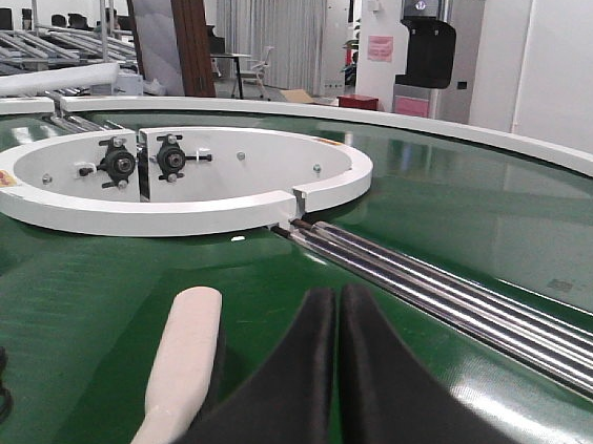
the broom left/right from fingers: 9.4 cm left
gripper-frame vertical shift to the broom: 14.6 cm down
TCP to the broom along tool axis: 16.6 cm
